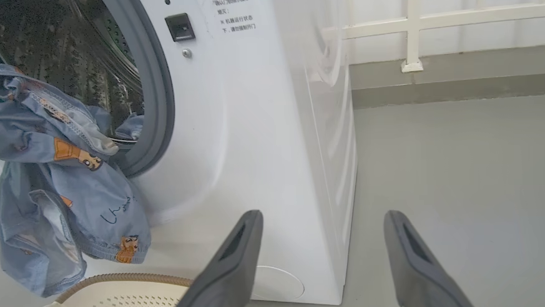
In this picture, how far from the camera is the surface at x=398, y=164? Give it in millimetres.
About 723 millimetres.
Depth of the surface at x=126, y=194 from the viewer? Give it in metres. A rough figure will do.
About 0.36 metres.
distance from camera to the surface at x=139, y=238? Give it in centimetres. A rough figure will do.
About 38 centimetres.
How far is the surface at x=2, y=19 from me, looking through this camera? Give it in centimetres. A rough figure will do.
About 46 centimetres.
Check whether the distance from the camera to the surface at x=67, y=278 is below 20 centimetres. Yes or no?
No.
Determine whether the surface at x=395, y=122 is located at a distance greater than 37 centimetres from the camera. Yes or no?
Yes.
